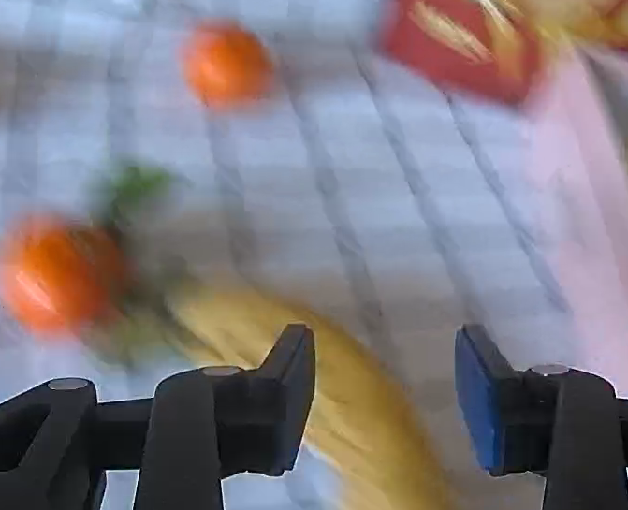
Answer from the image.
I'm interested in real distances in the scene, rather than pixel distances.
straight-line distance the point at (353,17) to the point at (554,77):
12.2 centimeters
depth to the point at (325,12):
38.3 centimeters
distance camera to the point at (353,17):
39.4 centimeters
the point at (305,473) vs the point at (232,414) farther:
The point at (305,473)
